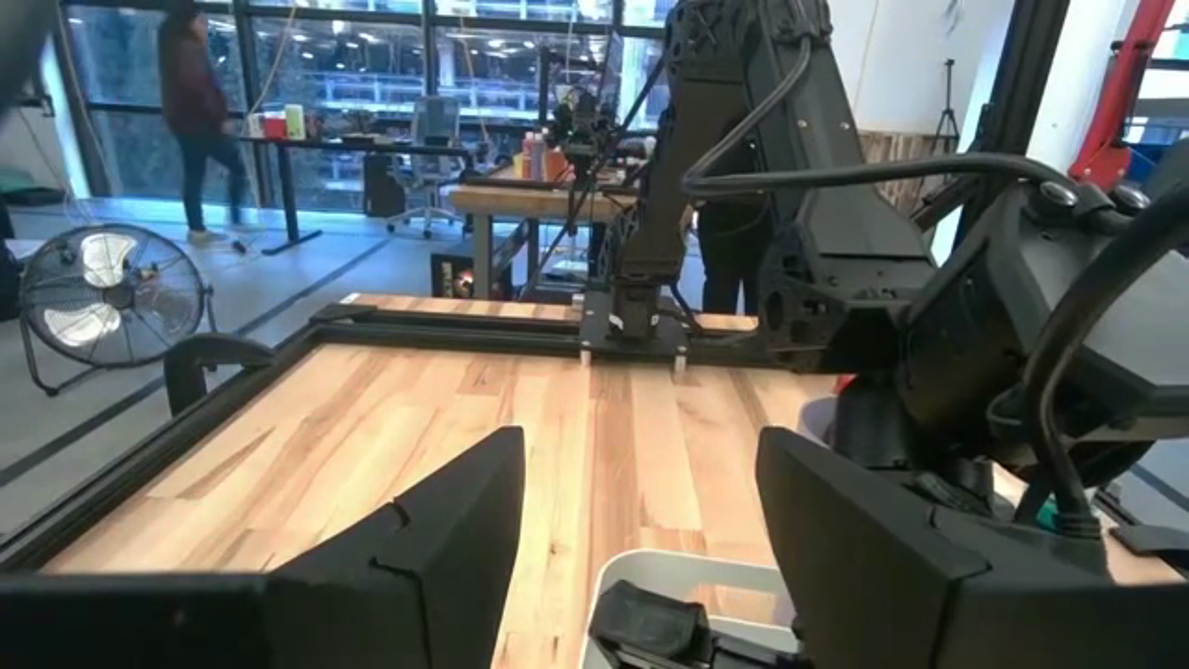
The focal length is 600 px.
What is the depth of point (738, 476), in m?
0.485
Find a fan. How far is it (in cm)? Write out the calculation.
Position in the image: (114, 290)
Endpoints: (85, 227), (132, 366)
Size in the image = √((132 - 85)² + (366 - 227)²) = 147 px
Real size ≈ 56.7 cm
Depth = focal length · real size / size in the image = 600 · 56.7 / 147 = 231.4 cm
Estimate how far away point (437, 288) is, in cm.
265.3
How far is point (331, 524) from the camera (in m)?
0.403
